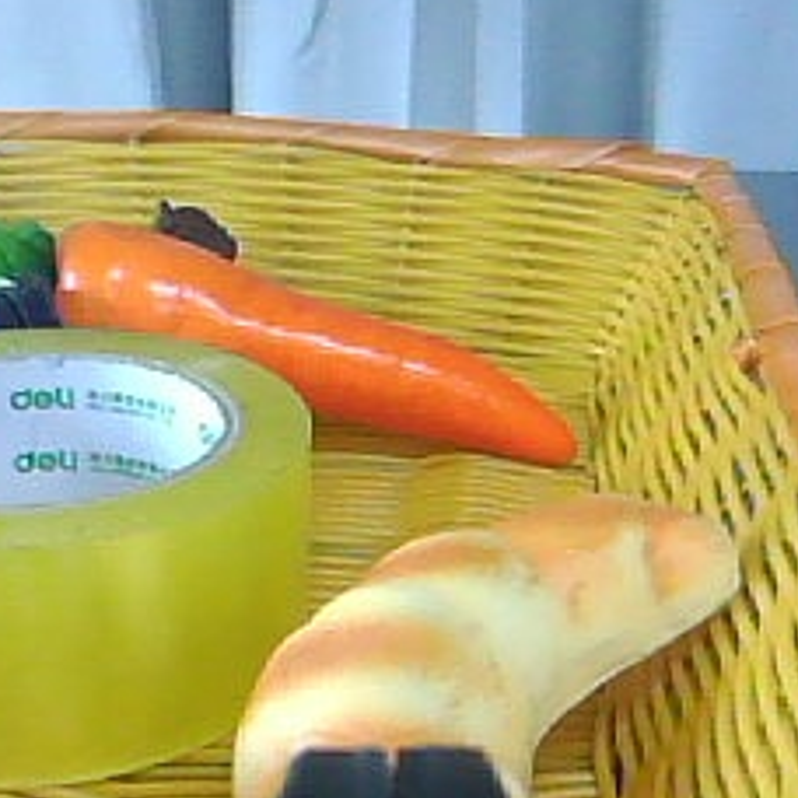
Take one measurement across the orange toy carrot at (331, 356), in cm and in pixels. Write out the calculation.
Physical span: about 13.9 cm
Edge pixels: (58, 257), (574, 445)
Apparent span = sqrt((574 - 58)^2 + (445 - 257)^2) = 549 px
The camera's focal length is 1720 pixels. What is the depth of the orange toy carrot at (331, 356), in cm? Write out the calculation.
Depth = focal length * physical span / apparent span = 1720 * 13.9 / 549 = 43.5 cm
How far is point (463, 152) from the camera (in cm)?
51.6
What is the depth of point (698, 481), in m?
0.351
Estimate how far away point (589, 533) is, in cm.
29.7
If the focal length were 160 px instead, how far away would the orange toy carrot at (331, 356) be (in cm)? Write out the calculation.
Depth = focal length * physical span / apparent span = 160 * 13.9 / 549 = 4.1 cm
